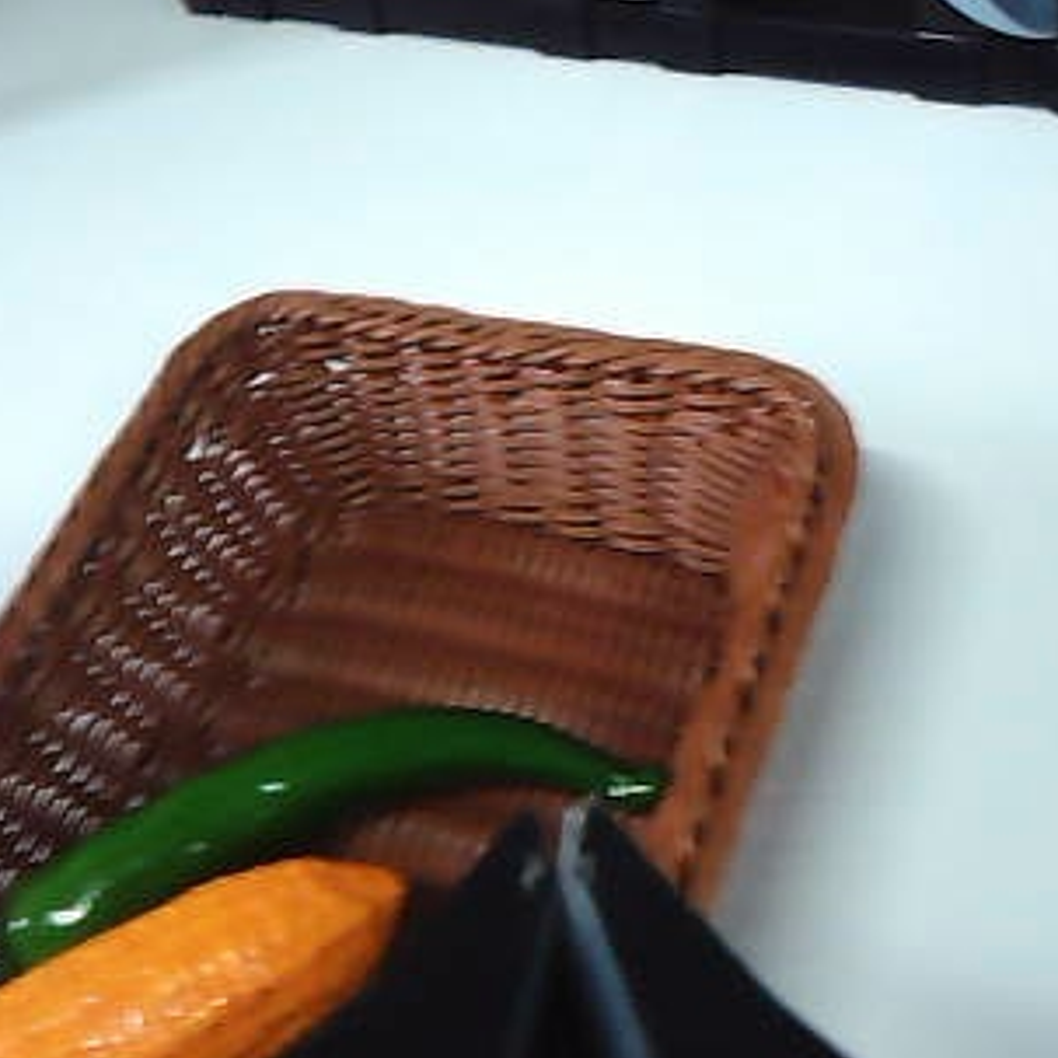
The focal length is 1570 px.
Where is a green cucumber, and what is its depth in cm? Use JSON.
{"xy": [305, 801], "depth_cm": 37.6}
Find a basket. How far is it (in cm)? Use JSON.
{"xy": [462, 438], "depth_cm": 44.2}
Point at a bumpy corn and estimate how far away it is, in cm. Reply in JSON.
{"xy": [116, 1021], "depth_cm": 33.6}
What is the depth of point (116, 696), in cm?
41.5
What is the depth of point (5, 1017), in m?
0.340
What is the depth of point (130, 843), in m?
0.371
